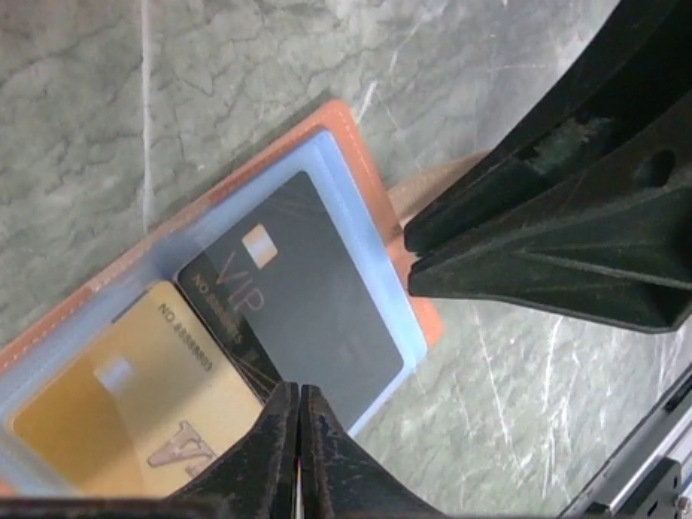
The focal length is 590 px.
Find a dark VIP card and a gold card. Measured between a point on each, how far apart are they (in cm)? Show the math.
Dark VIP card: at (279, 290), depth ~ 18.0 cm
Gold card: at (152, 401), depth ~ 15.9 cm
Gap across the image ~ 4.6 cm
Depth gap = 18.0 - 15.9 = 2.1 cm
Total distance = sqrt(gap across the image**2 + depth gap**2) = sqrt(4.6**2 + 2.1**2) = 5.1 cm
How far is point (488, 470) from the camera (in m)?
0.29
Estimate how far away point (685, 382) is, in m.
0.43
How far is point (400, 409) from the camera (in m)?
0.24
